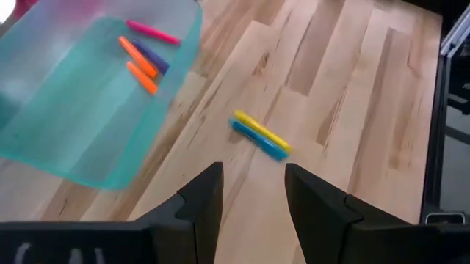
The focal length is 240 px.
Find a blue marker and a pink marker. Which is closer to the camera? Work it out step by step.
Blue marker: pixel (268, 146), depth: about 30.2 cm
Pink marker: pixel (145, 29), depth: about 35.1 cm
Compare the depths: 30.2 < 35.1
Closer to the camera: blue marker
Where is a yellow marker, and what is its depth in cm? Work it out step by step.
Position in the image: (240, 116)
Opposite edges: (234, 111), (291, 149)
Span in pixels = sqrt((291 - 234)^2 + (149 - 111)^2) = 69 px
Actual span: about 8.9 cm
Depth = focal length * actual span / span in pixels = 240 * 8.9 / 69 = 31.0 cm
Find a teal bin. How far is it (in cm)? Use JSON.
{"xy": [82, 117], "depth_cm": 29.8}
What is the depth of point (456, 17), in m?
0.437
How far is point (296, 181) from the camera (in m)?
0.092
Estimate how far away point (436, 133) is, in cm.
34.3
